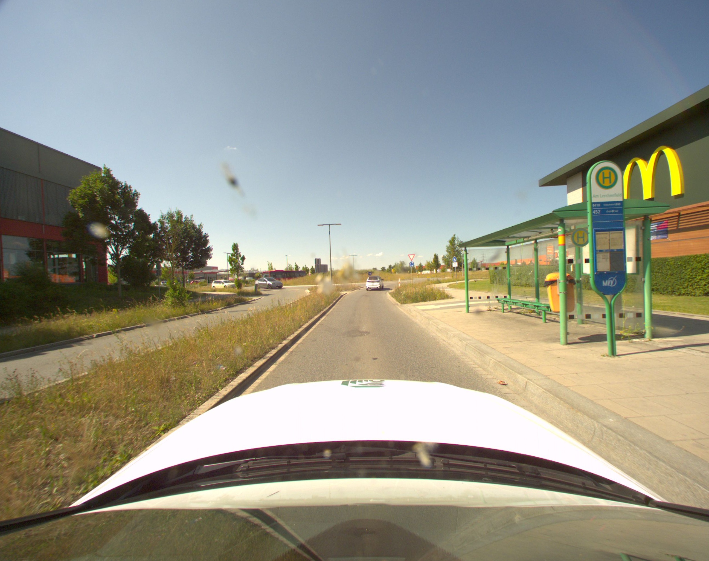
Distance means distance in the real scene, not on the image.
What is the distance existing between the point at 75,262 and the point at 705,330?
39.3 m

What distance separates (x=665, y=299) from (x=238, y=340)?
41.9ft

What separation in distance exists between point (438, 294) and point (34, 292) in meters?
20.7

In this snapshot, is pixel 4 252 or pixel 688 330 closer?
pixel 688 330

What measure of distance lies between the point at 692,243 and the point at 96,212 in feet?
115

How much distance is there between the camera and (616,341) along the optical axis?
4.81m

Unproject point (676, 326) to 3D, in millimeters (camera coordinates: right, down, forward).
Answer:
(6477, 966, 5416)

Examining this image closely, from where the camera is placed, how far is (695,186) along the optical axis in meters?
13.9

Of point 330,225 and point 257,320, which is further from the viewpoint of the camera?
point 330,225

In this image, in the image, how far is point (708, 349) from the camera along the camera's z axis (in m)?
3.95

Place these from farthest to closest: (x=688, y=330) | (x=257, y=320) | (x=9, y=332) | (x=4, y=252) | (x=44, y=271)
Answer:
(x=4, y=252)
(x=44, y=271)
(x=257, y=320)
(x=688, y=330)
(x=9, y=332)

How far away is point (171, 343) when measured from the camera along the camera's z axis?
18.4ft

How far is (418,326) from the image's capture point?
8.56 m

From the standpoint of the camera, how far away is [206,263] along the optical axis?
27307mm

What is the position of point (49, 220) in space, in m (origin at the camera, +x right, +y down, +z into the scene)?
(-24.08, -4.50, 20.63)

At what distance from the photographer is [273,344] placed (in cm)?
561

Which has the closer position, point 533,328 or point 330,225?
point 533,328

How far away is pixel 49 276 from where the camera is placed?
47.9 feet

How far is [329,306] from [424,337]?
8011mm

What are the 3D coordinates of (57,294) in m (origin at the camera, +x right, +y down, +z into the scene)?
(-16.79, 0.87, 14.74)

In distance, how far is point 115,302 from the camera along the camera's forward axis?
1793cm

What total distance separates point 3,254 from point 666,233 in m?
41.9

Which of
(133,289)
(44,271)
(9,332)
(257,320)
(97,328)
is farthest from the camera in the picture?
(133,289)
